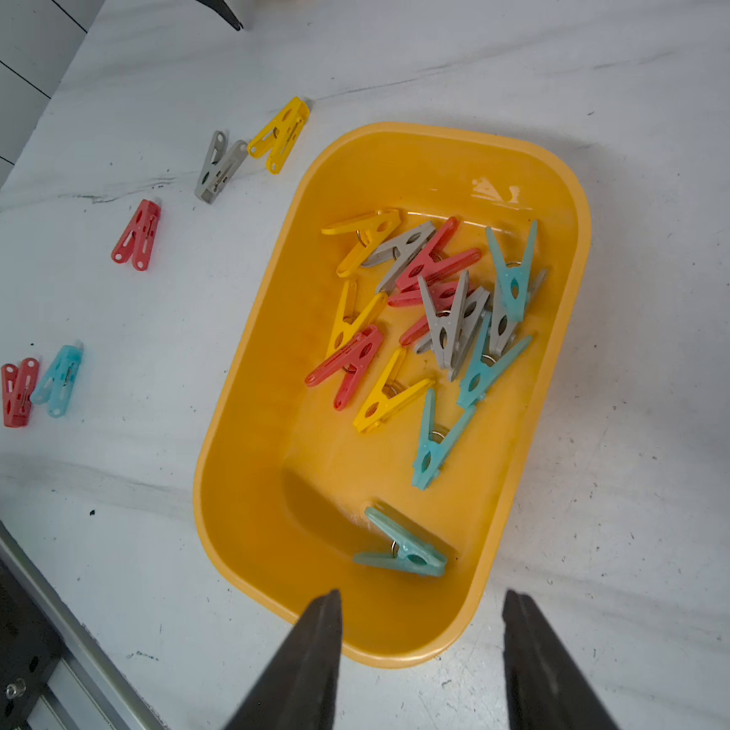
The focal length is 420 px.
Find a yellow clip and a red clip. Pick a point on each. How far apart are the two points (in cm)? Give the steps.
Yellow clip: pixel (280, 132), depth ~ 33.3 cm
Red clip: pixel (141, 229), depth ~ 35.6 cm
Difference across the image ~ 14.0 cm
Depth difference = 35.6 - 33.3 = 2.3 cm
Total distance = sqrt(difference across the image**2 + depth difference**2) = sqrt(14.0**2 + 2.3**2) = 14.2 cm
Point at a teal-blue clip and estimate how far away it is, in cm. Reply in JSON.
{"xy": [53, 391], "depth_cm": 35.3}
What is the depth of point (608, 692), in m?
0.217
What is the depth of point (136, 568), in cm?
31.3
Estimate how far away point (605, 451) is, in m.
0.236
